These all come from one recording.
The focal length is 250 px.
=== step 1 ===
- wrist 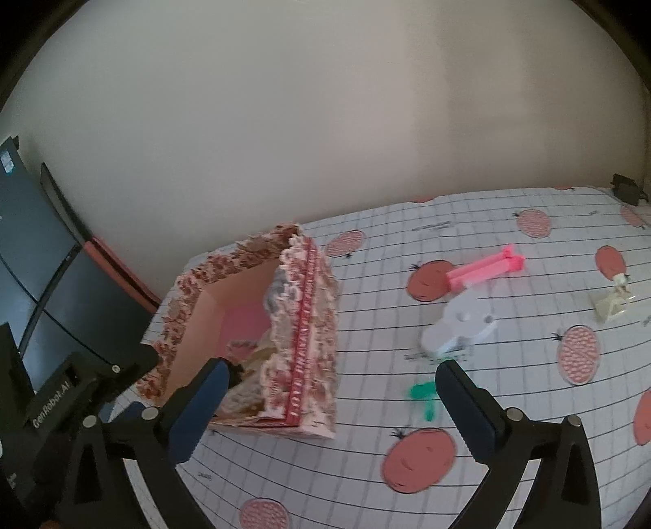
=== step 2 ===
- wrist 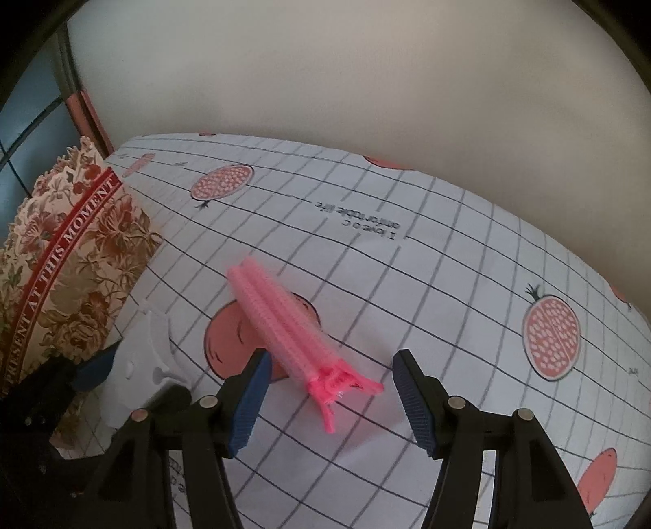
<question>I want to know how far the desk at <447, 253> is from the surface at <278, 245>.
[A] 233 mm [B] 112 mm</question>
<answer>[B] 112 mm</answer>
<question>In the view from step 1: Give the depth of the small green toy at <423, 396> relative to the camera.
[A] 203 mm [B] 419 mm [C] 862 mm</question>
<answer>[A] 203 mm</answer>
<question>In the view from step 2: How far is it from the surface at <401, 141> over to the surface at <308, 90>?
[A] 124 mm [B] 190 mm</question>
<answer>[A] 124 mm</answer>
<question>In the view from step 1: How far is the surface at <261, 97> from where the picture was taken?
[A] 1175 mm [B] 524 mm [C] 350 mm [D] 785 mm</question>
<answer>[C] 350 mm</answer>
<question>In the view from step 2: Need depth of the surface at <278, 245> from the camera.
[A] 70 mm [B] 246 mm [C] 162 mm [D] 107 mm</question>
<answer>[C] 162 mm</answer>
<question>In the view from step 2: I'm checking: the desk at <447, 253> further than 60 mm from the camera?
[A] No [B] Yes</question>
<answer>[B] Yes</answer>
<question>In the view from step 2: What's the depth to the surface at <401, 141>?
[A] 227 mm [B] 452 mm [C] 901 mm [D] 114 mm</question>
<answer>[A] 227 mm</answer>
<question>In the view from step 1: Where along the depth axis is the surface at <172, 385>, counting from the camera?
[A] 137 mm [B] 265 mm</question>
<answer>[B] 265 mm</answer>
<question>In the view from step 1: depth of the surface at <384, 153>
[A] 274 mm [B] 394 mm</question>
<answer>[B] 394 mm</answer>
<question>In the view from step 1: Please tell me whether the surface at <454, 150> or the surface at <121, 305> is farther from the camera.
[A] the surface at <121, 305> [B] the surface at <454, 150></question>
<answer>[A] the surface at <121, 305></answer>
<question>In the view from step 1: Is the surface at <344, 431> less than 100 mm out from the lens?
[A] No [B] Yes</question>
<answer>[A] No</answer>
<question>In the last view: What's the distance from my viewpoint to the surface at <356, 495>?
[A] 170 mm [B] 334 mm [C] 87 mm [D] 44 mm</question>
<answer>[C] 87 mm</answer>
